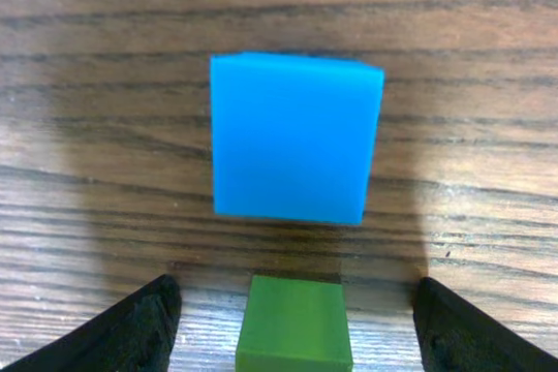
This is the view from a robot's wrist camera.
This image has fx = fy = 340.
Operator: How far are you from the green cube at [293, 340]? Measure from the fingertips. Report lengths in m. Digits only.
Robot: 0.023
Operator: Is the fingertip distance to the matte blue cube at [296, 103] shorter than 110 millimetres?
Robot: yes
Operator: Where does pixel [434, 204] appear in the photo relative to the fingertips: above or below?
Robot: above
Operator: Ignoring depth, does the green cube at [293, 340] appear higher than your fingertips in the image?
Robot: no
